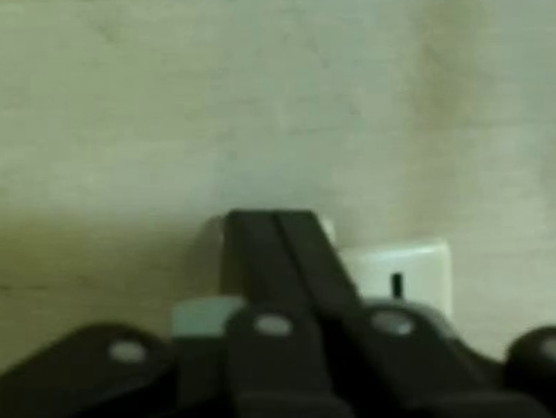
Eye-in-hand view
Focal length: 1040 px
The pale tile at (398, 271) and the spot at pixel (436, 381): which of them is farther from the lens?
The pale tile at (398, 271).
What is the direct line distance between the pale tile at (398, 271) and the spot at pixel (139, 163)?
4.9 cm.
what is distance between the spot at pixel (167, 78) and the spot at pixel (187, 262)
3.3 cm.
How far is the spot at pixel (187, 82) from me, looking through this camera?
16.5 cm.
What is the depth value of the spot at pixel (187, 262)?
17.8 cm.
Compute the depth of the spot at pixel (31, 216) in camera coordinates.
16.9 cm.
